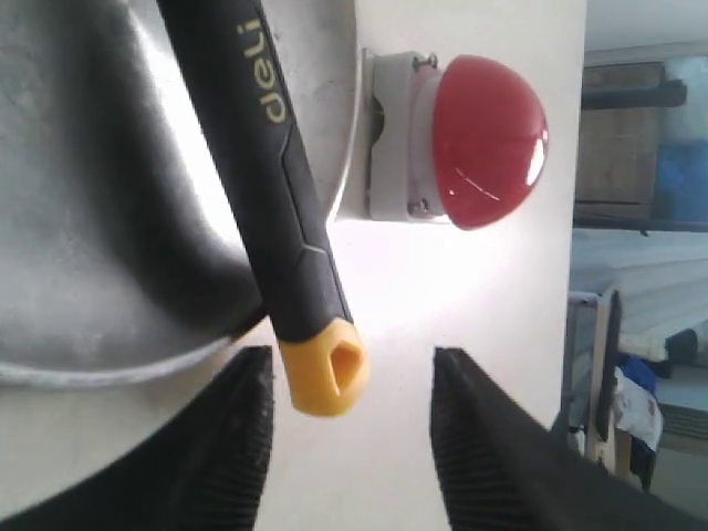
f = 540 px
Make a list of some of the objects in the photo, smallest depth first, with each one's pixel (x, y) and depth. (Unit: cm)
1. metal pan: [123, 259]; 15.5 cm
2. red push button: [490, 127]; 25.5 cm

